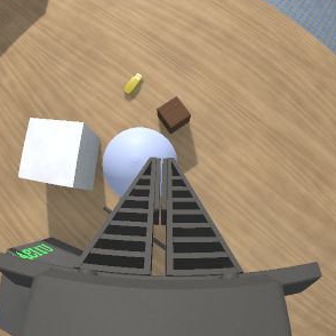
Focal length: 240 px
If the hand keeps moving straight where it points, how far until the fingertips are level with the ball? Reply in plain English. 5.9 cm more.
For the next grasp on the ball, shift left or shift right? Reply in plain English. Going by the photo, left.
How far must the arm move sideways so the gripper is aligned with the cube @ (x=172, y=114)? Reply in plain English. Around 0.9 cm to the right.
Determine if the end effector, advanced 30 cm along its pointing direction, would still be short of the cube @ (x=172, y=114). No.
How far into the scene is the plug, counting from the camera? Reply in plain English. Its depth is about 26.7 cm.
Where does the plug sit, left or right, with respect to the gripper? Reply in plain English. The answer is left.
